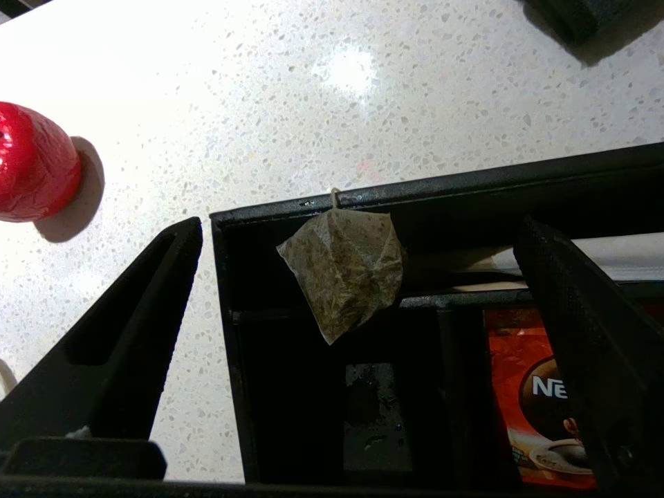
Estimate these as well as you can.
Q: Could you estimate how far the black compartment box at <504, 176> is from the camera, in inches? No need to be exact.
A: 5 inches, roughly.
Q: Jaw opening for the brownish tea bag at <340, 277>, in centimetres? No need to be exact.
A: The brownish tea bag at <340, 277>: about 4 centimetres.
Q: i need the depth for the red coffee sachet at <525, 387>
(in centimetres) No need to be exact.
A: 16 centimetres or so.
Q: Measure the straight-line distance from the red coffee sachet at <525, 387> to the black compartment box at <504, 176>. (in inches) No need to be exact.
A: I get 3 inches.
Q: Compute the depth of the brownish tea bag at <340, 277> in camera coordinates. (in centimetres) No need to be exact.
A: Approximately 14 centimetres.
